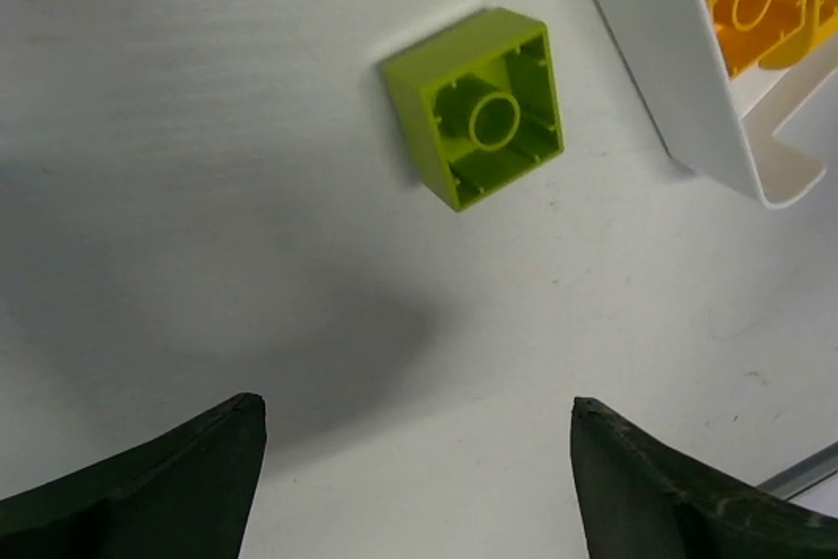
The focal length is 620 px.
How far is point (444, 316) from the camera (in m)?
0.195
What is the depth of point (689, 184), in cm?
21.5
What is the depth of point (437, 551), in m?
0.281
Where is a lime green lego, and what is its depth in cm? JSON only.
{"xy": [474, 91], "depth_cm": 13.4}
